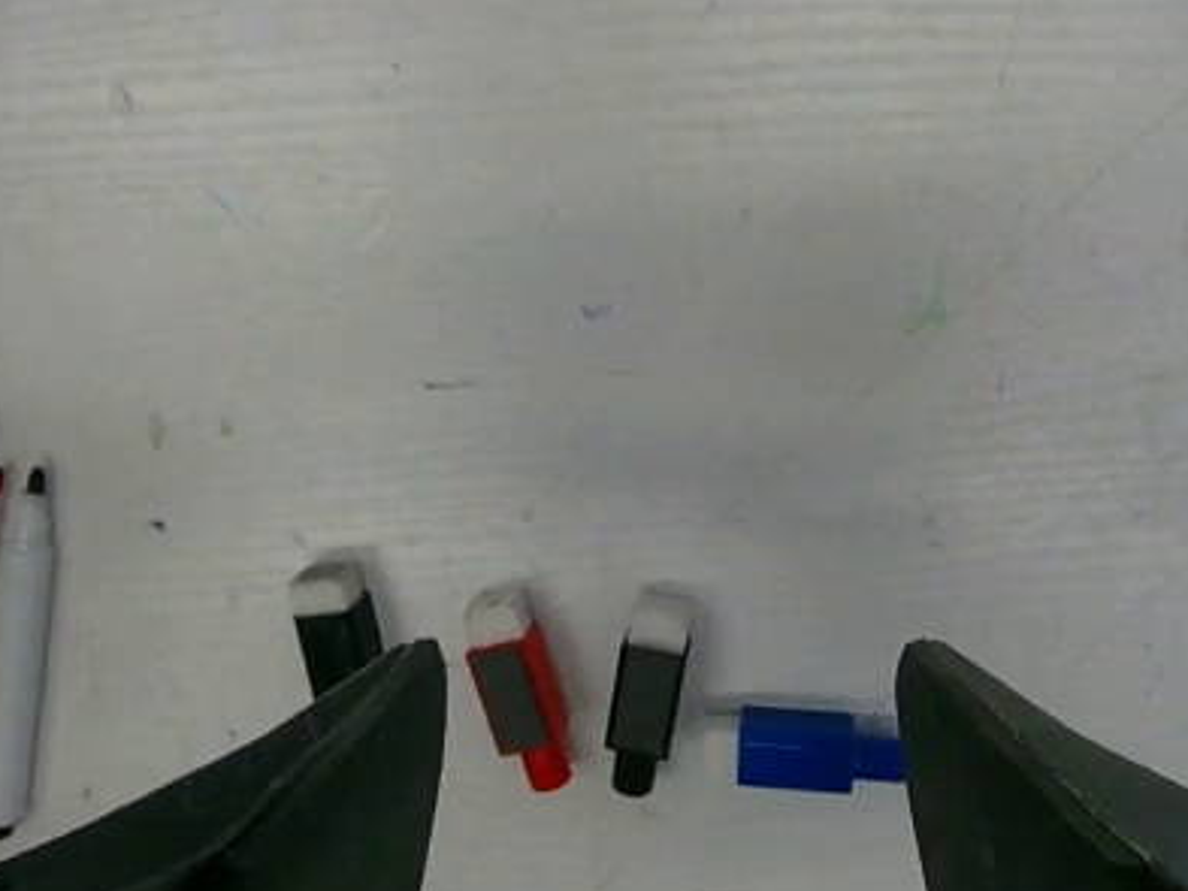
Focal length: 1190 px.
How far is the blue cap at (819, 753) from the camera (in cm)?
22.6
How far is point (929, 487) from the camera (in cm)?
22.4
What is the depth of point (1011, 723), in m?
0.110
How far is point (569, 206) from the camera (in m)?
0.219
